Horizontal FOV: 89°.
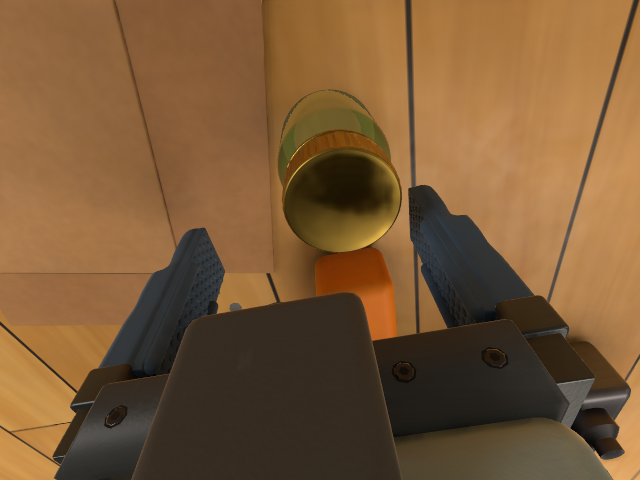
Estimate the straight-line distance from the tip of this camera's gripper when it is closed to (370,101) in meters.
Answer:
0.072

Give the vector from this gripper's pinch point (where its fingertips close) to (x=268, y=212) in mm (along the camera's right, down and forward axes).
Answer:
(-26, -12, 35)

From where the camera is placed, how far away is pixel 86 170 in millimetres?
173

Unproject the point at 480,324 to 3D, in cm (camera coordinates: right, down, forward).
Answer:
(3.5, 1.8, 7.1)

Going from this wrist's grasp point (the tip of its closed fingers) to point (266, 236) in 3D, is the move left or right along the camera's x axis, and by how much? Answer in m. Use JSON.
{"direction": "left", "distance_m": 0.028}

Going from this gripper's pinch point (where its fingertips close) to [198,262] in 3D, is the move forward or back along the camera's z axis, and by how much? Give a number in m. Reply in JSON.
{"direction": "back", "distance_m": 0.018}

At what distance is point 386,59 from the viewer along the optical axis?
153 millimetres

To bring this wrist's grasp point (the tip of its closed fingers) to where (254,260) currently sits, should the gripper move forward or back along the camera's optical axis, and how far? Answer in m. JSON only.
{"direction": "forward", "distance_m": 0.055}

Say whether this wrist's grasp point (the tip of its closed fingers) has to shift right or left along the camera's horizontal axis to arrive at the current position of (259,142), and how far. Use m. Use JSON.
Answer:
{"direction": "left", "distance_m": 0.027}

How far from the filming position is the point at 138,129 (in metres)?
0.163

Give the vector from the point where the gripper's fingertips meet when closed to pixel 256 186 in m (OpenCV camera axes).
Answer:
(-0.031, -0.026, 0.025)

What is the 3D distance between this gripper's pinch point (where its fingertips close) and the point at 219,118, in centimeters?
7.2

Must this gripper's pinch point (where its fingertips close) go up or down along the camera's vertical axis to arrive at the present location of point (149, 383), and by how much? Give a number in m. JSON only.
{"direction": "down", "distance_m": 0.036}

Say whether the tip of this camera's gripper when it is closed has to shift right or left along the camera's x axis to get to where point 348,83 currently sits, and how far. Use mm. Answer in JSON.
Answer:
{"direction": "right", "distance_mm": 18}

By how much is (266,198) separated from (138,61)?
8.6cm

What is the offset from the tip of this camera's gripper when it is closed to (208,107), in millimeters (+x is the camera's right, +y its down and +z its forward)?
(-49, -60, 1)

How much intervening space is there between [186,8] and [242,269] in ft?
0.462

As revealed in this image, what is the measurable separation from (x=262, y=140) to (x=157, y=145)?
5.4 centimetres

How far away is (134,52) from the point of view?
0.475 feet

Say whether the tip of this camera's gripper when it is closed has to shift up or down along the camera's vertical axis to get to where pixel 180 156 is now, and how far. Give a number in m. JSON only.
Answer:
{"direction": "up", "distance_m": 0.040}
